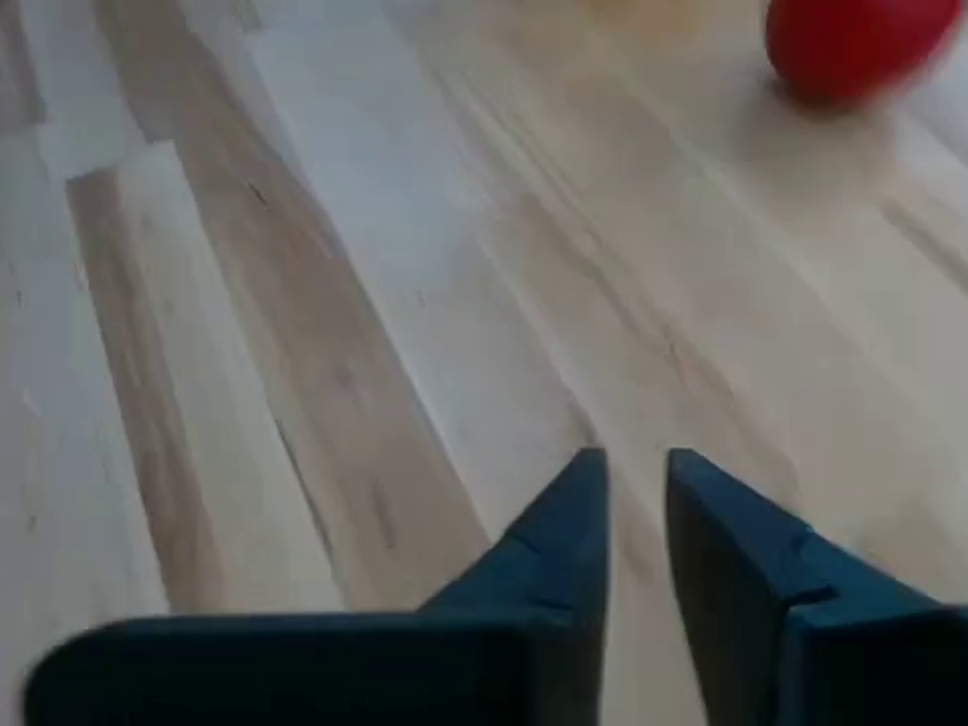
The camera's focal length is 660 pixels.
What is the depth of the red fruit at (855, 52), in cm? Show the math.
Physical span ≈ 5.6 cm
Endpoints: (769, 52), (930, 52)
Apparent span = 930 - 769 = 161 px
Distance = focal length · physical span / apparent span = 660 · 5.6 / 161 = 23.0 cm
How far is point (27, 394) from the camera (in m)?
0.217
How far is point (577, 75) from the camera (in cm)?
28.1
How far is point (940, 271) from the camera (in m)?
0.228
